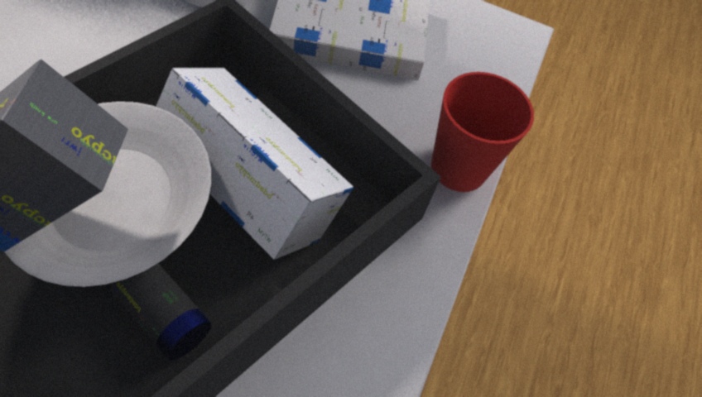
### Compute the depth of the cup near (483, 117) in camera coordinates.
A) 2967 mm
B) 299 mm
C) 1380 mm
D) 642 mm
D

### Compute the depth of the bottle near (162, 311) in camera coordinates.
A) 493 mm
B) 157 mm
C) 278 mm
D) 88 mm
A

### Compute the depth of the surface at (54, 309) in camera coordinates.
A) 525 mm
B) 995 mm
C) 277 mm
A

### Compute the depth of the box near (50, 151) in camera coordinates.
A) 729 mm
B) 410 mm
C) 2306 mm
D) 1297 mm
B

